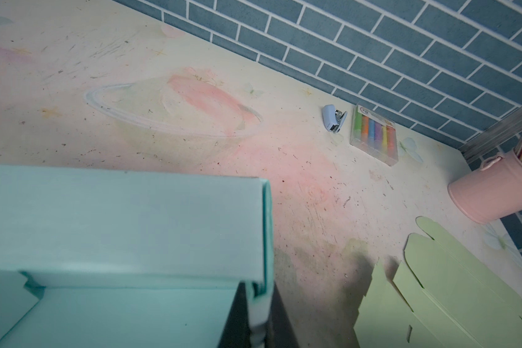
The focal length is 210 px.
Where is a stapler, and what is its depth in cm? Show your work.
Location: (335, 117)
Opposite edges: (322, 113), (342, 123)
Size in pixels = √((342 − 322)² + (123 − 113)²) = 22 px
Actual size ≈ 4.6 cm
Distance = focal length × actual size ÷ size in pixels = 210 × 4.6 ÷ 22 = 43.9 cm
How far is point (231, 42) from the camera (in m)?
0.532
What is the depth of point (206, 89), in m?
0.401
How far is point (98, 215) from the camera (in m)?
0.081
